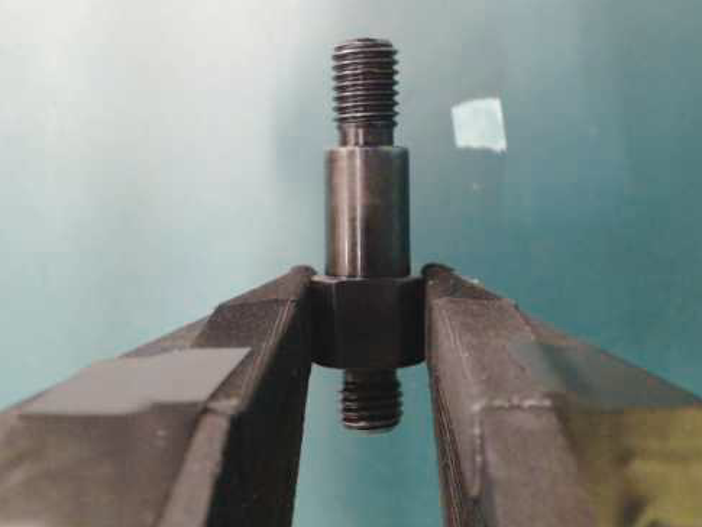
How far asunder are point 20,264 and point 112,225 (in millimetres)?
21

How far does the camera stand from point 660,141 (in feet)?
0.629

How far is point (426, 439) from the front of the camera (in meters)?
0.184

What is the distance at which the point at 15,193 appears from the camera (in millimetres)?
204

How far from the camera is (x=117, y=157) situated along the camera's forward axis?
205 mm

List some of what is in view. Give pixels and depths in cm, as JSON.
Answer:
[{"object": "shaft", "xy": [365, 214], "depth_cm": 14.6}, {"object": "pale scrap", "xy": [479, 123], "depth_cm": 19.6}]

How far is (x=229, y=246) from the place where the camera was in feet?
0.655

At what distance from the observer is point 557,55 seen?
0.646 feet

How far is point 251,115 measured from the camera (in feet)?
0.673

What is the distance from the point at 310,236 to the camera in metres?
0.198

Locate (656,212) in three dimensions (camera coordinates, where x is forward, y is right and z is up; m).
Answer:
(0.188, 0.062, 0.010)

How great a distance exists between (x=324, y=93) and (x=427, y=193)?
0.032m

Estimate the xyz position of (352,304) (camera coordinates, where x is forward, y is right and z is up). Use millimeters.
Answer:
(144, 0, -6)

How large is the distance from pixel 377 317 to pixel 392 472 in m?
0.051

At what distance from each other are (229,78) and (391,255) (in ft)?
0.258
